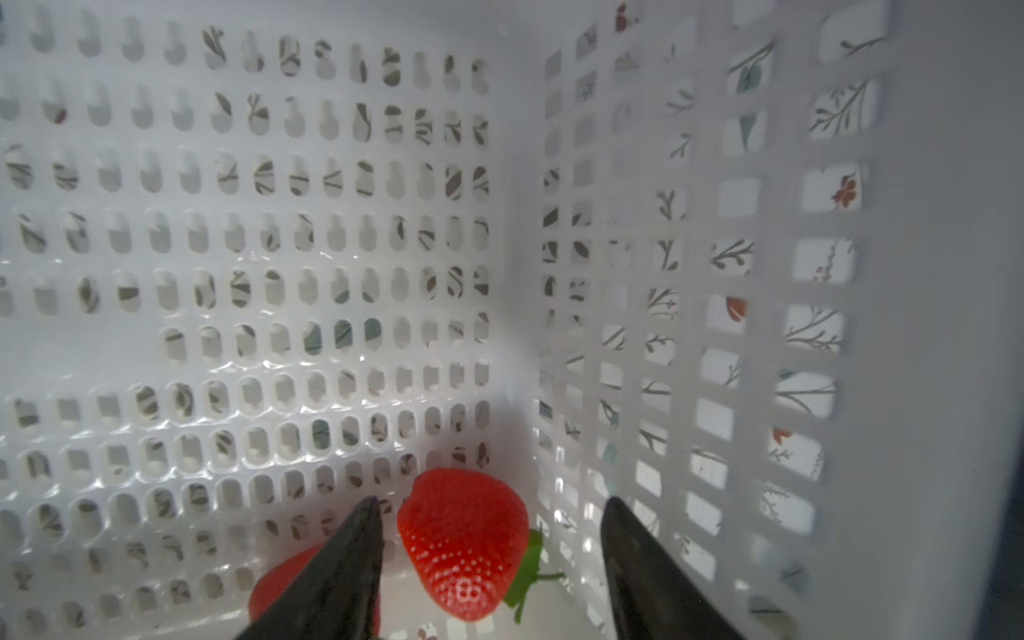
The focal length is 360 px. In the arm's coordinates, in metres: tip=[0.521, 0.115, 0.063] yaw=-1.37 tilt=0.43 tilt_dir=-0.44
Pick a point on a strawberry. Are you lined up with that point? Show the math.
Strawberry: at (463, 542)
Where the gripper would land: (469, 443)
Error right in the image ~ -0.006 m
Error up in the image ~ -0.019 m
Image right, in the arm's axes = (cos(yaw), sin(yaw)) = (cos(-1.37), sin(-1.37)) = (0.199, -0.980)
Image up, in the arm's axes = (-sin(yaw), cos(yaw)) = (0.980, 0.199)
Move = error right * image right + error up * image up = -0.006 * (0.199, -0.980) + (-0.019) * (0.980, 0.199) = (-0.020, 0.002) m
Goal = tip + move = (0.521, 0.115) + (-0.020, 0.002) = (0.501, 0.117) m
Distance to move = sqrt((-0.020)**2 + 0.002**2) = 0.02010 m
Lined up (within 0.02 m)? 0.02010 >= 0.02, so no
